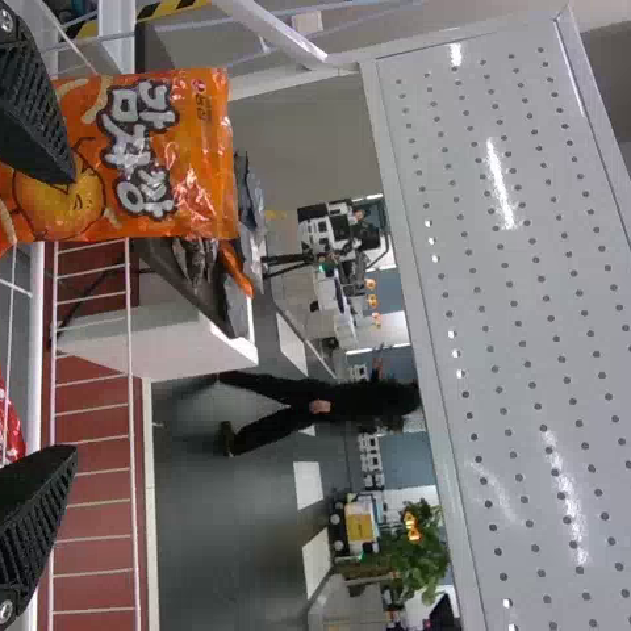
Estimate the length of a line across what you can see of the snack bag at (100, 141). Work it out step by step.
Actual span ≈ 13.8 cm
Endpoints: (95, 77), (108, 238)
Apparent span = √((108 - 95)² + (238 - 77)²) = 162 px
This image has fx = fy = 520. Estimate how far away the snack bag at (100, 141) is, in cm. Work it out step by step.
Distance from the camera = focal length × actual span / apparent span = 520 × 13.8 / 162 = 44.3 cm
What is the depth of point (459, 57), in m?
0.471
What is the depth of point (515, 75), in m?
0.456
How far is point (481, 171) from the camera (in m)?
0.438
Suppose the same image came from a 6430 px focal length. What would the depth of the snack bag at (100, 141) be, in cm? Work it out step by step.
Distance from the camera = focal length × actual span / apparent span = 6430 × 13.8 / 162 = 547.7 cm
